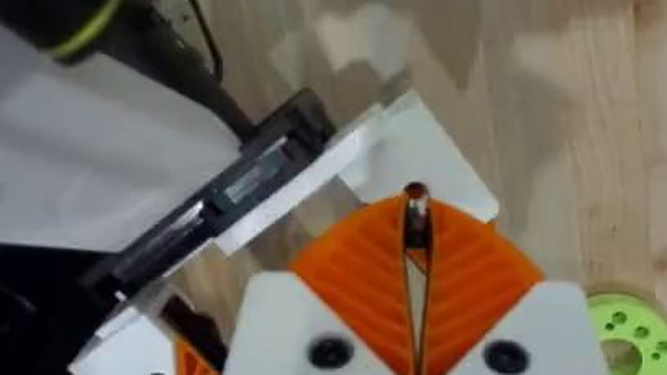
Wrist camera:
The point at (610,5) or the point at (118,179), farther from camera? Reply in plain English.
The point at (610,5) is deeper.
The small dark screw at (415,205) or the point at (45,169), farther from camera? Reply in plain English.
The small dark screw at (415,205) is deeper.
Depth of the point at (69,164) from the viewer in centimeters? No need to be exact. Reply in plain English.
Roughly 16 cm from the viewpoint.
